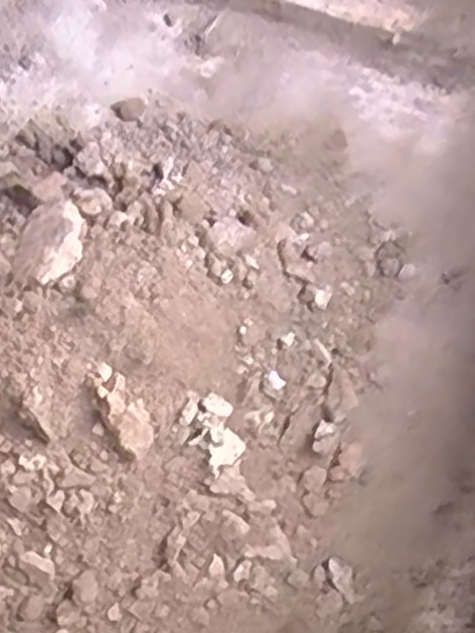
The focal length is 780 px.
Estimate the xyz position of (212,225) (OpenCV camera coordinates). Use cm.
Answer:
(-1.6, -5.8, 50.3)

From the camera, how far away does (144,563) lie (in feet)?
1.63

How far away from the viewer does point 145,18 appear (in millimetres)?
617

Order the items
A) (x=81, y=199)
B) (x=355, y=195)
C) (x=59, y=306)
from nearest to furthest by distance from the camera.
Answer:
(x=59, y=306) → (x=81, y=199) → (x=355, y=195)

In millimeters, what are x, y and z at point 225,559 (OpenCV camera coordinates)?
(-7, 155, 499)

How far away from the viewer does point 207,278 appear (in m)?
0.49

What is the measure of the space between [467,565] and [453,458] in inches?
2.72

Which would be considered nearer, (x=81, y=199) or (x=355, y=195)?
(x=81, y=199)

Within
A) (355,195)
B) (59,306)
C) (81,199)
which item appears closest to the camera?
(59,306)

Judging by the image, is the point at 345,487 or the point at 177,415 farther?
the point at 345,487

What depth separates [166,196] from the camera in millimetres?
510

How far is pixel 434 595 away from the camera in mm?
515

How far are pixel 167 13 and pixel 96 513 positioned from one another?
15.41 inches

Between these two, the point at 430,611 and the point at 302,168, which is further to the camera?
the point at 302,168

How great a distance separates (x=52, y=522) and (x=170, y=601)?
9.4 cm

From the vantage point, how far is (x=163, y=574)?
0.49 metres

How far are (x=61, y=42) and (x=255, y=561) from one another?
0.41m

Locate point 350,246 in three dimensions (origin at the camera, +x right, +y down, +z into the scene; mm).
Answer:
(80, -50, 570)

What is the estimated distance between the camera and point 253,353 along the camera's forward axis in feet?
1.68

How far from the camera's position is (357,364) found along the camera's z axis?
55.1 centimetres

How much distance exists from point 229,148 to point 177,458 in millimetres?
233

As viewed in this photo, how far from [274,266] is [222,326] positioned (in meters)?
0.06

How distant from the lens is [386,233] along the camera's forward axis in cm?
58.1
